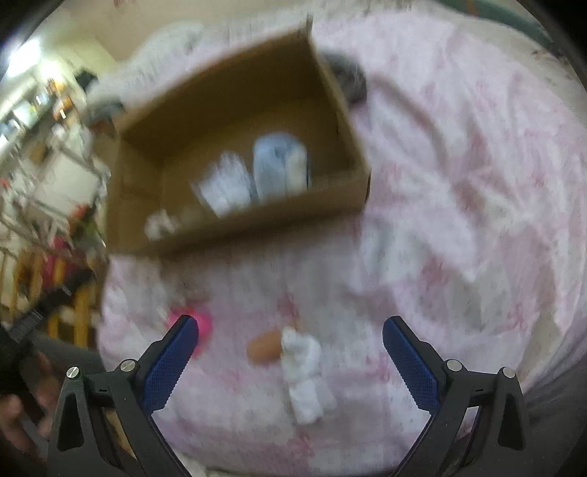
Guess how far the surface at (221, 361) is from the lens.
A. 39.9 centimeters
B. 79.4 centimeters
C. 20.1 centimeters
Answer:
C. 20.1 centimeters
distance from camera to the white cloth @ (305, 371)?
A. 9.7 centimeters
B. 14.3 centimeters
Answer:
B. 14.3 centimeters
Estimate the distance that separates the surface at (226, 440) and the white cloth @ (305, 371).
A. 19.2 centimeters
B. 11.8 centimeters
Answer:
B. 11.8 centimeters
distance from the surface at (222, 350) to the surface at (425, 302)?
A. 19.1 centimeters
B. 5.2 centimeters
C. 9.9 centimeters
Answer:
A. 19.1 centimeters
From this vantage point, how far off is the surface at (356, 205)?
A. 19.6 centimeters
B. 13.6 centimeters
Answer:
A. 19.6 centimeters
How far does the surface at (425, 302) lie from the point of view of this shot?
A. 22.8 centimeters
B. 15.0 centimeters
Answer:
B. 15.0 centimeters
